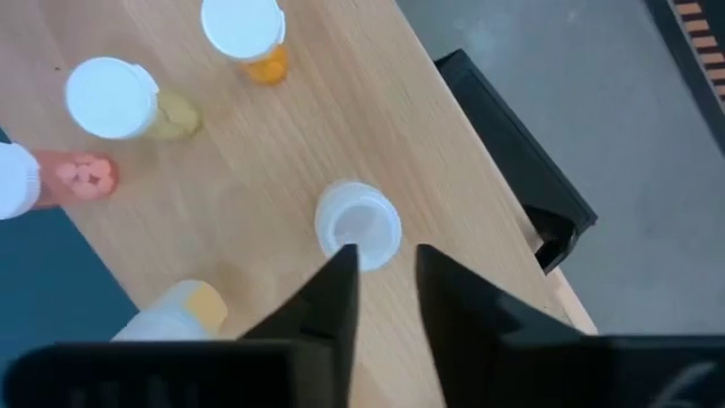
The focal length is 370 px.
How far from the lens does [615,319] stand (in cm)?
128.5

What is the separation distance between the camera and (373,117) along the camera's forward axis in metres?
0.193

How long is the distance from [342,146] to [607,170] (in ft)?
4.359

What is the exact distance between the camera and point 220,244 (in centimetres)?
19.1

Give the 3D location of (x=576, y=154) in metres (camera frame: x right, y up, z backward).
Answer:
(0.705, 0.164, -1.213)

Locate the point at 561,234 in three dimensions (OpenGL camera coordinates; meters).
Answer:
(0.185, -0.027, -0.341)

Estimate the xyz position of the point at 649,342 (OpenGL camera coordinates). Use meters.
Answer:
(0.029, -0.014, -0.037)

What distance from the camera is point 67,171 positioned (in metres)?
0.156

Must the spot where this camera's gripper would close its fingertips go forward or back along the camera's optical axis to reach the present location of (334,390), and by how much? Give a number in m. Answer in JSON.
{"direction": "back", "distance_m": 0.047}

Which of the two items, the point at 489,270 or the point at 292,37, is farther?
the point at 489,270

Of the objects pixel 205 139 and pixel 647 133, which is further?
pixel 647 133

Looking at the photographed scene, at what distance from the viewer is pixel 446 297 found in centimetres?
8.0

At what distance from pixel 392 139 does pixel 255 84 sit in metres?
0.075

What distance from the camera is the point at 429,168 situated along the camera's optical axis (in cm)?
19.9

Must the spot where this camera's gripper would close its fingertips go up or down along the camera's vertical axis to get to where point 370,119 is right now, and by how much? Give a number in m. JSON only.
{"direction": "up", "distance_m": 0.063}

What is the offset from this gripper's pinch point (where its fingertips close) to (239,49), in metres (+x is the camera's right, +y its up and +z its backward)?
(-0.052, 0.071, -0.016)

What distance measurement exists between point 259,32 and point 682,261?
1.659m

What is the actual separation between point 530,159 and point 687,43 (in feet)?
3.205

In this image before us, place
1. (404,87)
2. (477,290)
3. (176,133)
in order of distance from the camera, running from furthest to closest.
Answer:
(404,87) > (176,133) > (477,290)

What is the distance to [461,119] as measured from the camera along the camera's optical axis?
198mm

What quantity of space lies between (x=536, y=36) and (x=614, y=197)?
0.592m

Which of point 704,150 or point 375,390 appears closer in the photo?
point 375,390

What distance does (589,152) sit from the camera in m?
1.216

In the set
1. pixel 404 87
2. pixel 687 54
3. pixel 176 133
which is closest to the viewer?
pixel 176 133

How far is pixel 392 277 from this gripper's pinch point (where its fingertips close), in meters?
0.098

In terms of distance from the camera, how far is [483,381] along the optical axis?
64 millimetres

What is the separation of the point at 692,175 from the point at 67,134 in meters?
1.679
